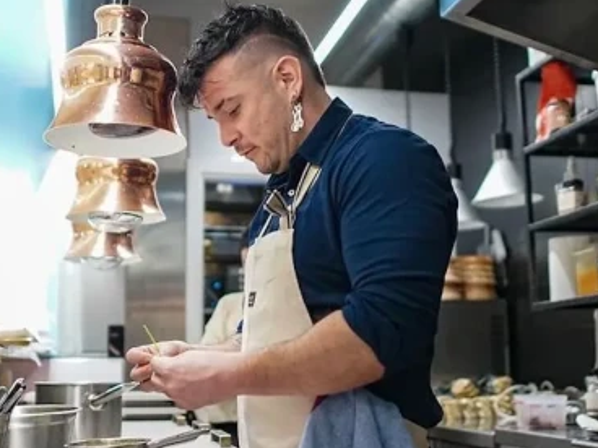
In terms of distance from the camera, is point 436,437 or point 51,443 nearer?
point 51,443

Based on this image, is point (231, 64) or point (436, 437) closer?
point (231, 64)

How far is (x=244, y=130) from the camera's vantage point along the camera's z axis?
60.8 inches

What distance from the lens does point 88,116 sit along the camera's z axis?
1487 mm

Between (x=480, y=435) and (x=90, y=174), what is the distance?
5.36 feet

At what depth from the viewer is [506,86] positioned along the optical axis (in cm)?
451

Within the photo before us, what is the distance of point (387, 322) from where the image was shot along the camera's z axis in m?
1.17

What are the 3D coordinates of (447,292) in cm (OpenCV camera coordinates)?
(79, 37, 424)

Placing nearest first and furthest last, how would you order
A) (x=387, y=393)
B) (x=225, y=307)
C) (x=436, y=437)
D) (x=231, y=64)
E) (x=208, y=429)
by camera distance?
(x=387, y=393) → (x=231, y=64) → (x=208, y=429) → (x=436, y=437) → (x=225, y=307)

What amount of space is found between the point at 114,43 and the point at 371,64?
3.19 metres

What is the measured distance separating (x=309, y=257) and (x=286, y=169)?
0.88 feet

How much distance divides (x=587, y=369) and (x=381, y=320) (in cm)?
272

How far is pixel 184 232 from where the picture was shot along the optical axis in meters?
4.66

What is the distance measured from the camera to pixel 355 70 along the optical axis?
4650 mm

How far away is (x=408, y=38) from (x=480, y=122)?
0.66 meters

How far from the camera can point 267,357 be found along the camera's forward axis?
122 centimetres

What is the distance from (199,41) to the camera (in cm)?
160

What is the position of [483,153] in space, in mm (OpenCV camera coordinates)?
(1095, -419, 4781)

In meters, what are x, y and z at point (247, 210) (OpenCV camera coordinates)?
(-0.40, -0.11, 6.19)

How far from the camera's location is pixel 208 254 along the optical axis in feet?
18.7

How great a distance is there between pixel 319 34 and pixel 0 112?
78.2 inches

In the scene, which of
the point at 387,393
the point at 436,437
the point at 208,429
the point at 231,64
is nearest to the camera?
the point at 387,393

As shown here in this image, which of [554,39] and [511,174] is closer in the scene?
[554,39]
